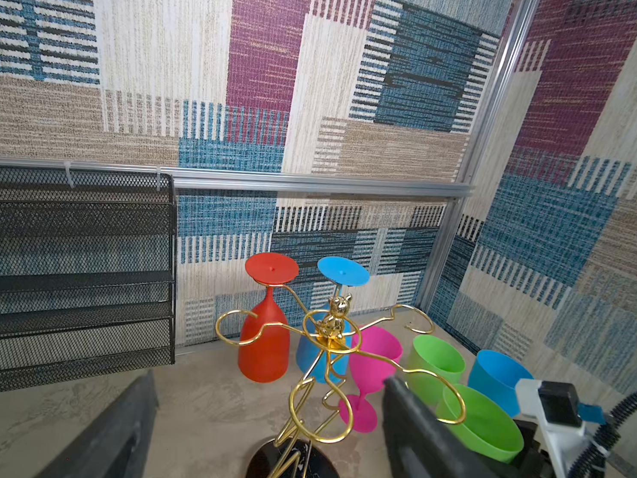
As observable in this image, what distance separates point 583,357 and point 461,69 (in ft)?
2.146

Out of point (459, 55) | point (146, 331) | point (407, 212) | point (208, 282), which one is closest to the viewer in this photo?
point (146, 331)

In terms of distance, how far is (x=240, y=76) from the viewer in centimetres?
49.3

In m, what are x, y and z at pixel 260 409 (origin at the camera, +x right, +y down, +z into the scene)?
(-0.116, 0.305, 0.553)

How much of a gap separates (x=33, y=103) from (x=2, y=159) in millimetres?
89

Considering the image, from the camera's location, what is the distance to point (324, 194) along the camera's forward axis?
0.704 m

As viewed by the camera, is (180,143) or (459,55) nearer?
(180,143)

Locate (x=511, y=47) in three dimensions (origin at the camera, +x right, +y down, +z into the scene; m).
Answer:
(0.458, -0.436, 0.782)

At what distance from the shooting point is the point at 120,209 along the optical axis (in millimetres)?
405

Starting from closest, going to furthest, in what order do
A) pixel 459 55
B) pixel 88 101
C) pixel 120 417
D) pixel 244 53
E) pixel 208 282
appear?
pixel 120 417 < pixel 88 101 < pixel 244 53 < pixel 208 282 < pixel 459 55

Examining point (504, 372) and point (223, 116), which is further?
point (504, 372)

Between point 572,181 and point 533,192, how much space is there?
7.1 cm

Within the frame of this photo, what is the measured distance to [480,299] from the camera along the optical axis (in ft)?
2.989

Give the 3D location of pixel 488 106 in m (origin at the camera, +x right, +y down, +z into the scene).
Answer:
(0.431, -0.324, 0.832)

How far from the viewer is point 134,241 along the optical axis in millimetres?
515

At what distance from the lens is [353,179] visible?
0.667m

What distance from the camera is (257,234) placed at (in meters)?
0.654

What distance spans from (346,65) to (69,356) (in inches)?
30.40

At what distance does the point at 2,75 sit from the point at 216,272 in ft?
1.546

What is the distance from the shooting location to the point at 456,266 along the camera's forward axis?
960 millimetres

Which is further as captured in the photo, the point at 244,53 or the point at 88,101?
the point at 244,53

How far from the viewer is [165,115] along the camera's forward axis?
0.456 metres

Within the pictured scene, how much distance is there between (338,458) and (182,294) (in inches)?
16.55
